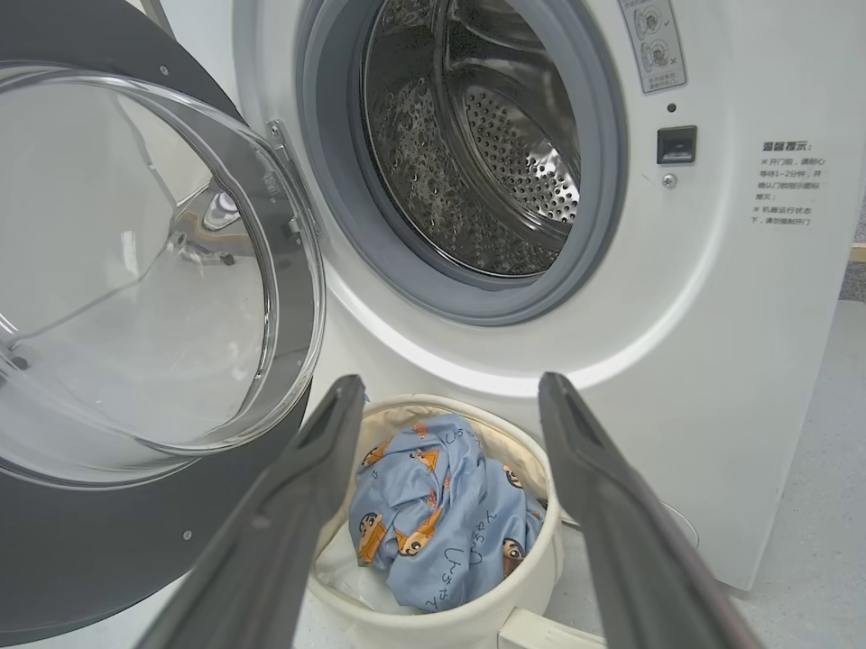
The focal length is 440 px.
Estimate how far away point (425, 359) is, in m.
0.514
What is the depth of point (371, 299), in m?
0.525
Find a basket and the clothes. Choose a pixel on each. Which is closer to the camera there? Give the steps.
Basket: pixel (435, 622), depth ≈ 30.4 cm
Clothes: pixel (444, 514), depth ≈ 38.7 cm
Compare the depths: 30.4 < 38.7
Closer to the camera: basket
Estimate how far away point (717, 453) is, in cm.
33.5
